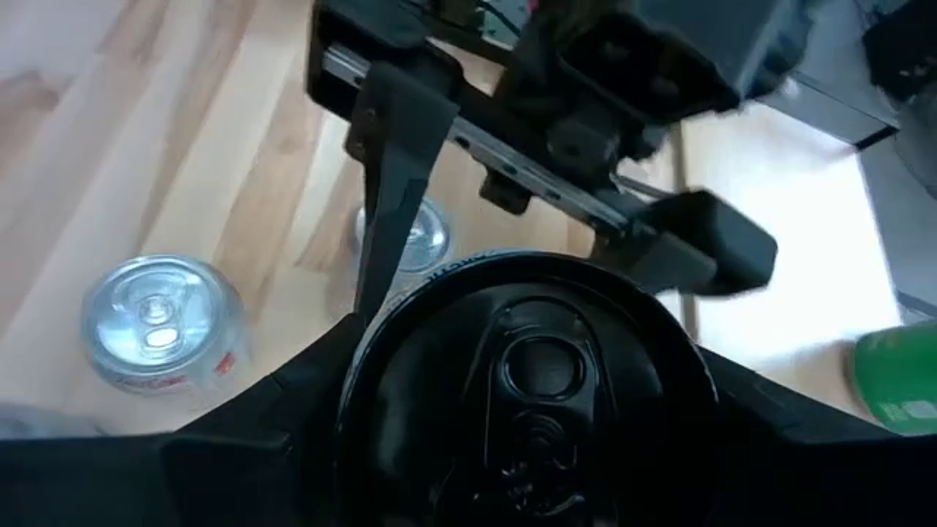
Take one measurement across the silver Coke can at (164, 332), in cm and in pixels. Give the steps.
Actual size ~ 6.1 cm
Edges: (159, 255), (169, 392)
Size in the image = sqrt((169 - 159)**2 + (392 - 255)**2) = 137 px
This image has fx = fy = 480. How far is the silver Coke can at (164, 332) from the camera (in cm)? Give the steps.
Depth = focal length * actual size / size in the image = 480 * 6.1 / 137 = 21.4 cm
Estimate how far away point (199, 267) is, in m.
0.22
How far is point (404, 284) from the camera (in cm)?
25.5
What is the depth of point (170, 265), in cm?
21.4
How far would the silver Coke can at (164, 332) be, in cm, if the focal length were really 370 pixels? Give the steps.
Depth = focal length * actual size / size in the image = 370 * 6.1 / 137 = 16.5 cm
